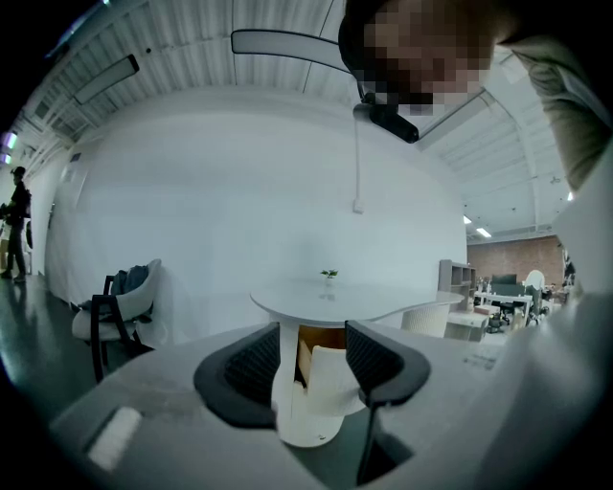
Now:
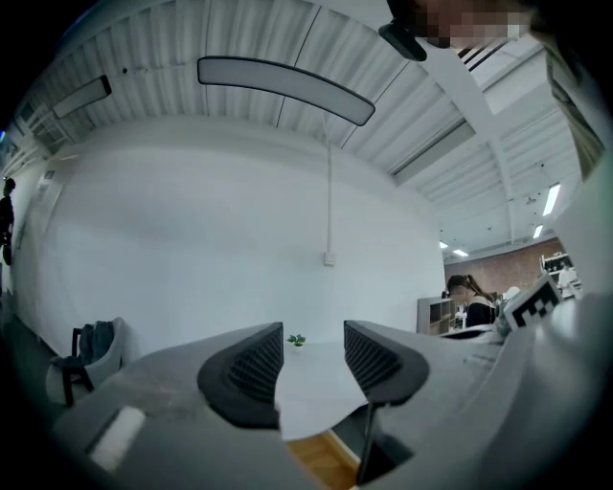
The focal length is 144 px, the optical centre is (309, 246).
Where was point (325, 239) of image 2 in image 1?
[354, 189]
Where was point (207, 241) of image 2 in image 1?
[247, 186]
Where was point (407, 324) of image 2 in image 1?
[429, 283]
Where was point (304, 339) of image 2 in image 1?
[336, 273]
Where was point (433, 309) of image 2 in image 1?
[454, 271]
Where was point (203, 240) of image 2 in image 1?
[243, 186]
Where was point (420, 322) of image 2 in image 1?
[442, 282]
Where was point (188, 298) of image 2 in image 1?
[228, 236]
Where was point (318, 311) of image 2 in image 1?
[348, 253]
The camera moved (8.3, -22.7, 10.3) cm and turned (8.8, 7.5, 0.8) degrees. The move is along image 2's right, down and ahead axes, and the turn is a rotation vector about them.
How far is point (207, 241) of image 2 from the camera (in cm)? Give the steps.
Match in image 1: (247, 186)
Lens distortion: too large to triangulate
Depth ≈ 76.2 cm
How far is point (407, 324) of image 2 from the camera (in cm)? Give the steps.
Match in image 1: (429, 283)
Lens distortion: too large to triangulate
Depth ≈ 114.8 cm
